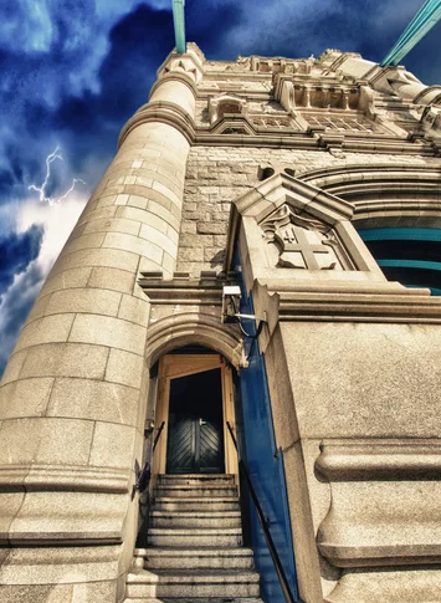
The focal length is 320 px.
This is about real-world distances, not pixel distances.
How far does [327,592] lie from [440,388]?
58.8 inches

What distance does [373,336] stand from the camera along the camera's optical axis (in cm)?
272

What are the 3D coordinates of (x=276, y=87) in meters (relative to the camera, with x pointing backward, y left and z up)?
(-14.74, -2.63, 10.23)

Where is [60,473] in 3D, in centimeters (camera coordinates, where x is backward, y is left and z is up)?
(-307, 152, -160)

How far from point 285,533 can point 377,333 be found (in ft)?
5.52

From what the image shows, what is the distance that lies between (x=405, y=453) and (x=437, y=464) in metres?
0.16

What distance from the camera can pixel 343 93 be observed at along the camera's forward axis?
14.4 metres

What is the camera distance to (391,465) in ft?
6.46

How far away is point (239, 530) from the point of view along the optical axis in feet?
15.8

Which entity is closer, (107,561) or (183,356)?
(107,561)

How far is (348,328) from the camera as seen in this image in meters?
2.76

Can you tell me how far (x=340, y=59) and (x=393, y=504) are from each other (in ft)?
107

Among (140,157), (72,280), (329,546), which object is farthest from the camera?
(140,157)

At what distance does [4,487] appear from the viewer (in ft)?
9.86

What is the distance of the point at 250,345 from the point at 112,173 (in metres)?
4.72

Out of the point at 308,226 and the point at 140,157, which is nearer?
the point at 308,226

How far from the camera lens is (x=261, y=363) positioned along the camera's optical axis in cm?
336

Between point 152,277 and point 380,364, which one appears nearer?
point 380,364

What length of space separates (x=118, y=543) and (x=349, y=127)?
48.2 ft

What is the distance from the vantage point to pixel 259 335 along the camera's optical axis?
3.36m

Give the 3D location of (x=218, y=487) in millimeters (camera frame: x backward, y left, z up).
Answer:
(-6347, 76, -3483)

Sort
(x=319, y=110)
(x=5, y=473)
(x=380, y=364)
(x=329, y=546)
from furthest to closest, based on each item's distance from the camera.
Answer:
(x=319, y=110), (x=5, y=473), (x=380, y=364), (x=329, y=546)

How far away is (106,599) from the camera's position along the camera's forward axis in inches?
108
